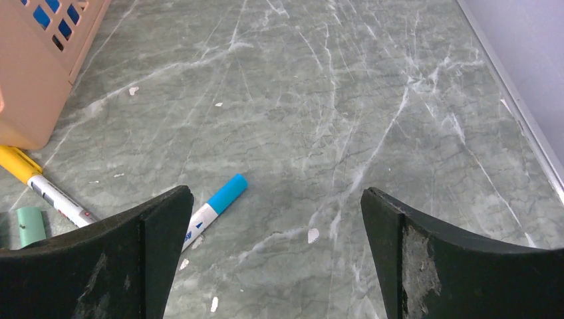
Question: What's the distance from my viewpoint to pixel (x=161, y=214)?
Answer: about 0.115 meters

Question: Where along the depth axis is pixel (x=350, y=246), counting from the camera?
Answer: about 0.196 meters

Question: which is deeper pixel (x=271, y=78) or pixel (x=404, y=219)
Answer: pixel (x=271, y=78)

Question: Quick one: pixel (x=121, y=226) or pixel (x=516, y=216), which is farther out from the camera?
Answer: pixel (x=516, y=216)

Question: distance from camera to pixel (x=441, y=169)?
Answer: about 0.229 meters

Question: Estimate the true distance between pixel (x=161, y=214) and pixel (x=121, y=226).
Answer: about 0.021 meters

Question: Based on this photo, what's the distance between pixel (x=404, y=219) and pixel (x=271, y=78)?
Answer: about 0.202 meters

